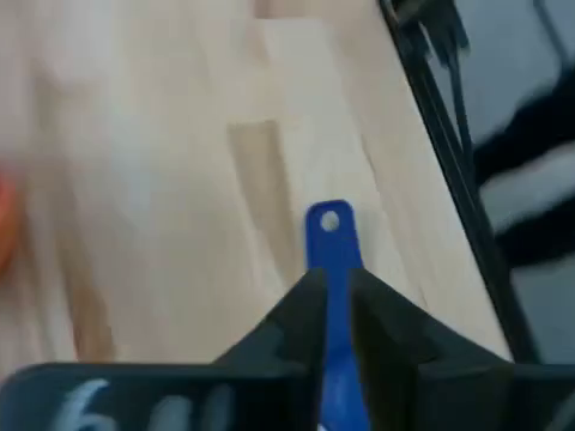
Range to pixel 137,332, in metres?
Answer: 0.187m
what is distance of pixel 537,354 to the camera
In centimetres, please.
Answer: 24.3cm
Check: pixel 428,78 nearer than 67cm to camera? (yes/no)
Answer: Yes
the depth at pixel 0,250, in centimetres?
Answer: 17.5cm
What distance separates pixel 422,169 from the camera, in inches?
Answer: 10.0in
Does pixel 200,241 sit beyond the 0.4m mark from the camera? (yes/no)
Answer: No
